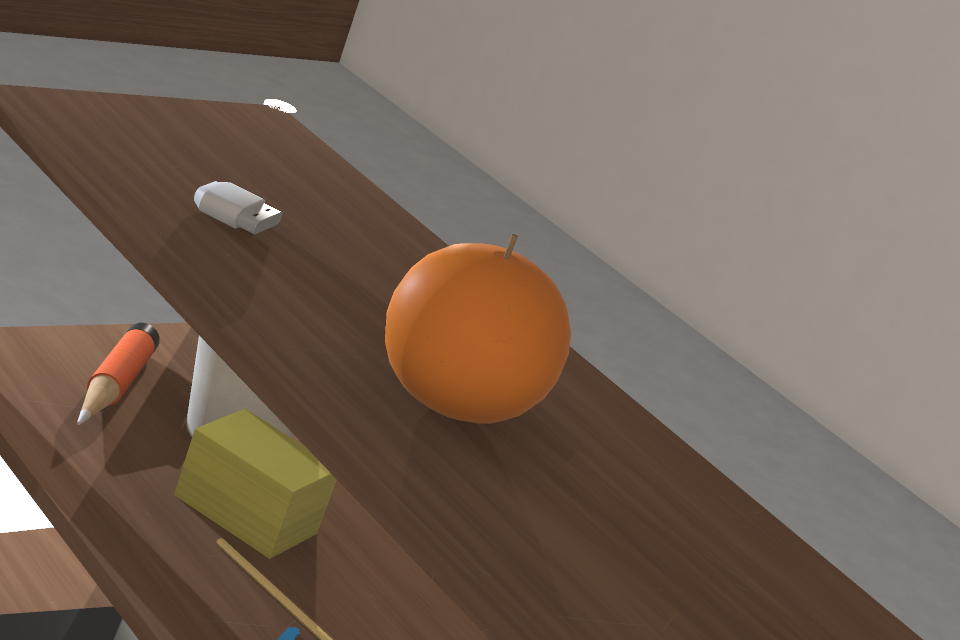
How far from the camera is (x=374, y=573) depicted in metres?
0.864

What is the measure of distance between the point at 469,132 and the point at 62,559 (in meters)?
3.757

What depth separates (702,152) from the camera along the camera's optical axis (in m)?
4.147

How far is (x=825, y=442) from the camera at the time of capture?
3.838m

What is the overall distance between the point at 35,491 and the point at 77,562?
207 mm

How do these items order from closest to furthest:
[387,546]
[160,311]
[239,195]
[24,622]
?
[239,195]
[387,546]
[24,622]
[160,311]

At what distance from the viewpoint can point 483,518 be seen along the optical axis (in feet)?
2.149

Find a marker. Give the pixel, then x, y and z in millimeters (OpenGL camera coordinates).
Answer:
[119,369], at (-189, -26, -921)

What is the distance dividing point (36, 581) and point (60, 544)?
43 millimetres

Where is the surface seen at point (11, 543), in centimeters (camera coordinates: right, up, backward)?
(-27.4, -13.1, -102.8)

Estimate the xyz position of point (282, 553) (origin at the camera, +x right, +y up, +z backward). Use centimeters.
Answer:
(-9.6, -11.3, -85.2)

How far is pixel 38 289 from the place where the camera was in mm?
3227

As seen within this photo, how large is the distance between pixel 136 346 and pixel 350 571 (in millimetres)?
187

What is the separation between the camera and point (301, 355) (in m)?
0.724

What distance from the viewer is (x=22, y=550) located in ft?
3.366

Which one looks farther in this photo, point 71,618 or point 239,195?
point 71,618

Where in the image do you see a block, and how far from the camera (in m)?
[255, 482], 0.839 m

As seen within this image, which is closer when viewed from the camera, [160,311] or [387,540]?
[387,540]

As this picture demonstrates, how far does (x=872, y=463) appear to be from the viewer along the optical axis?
3823 millimetres
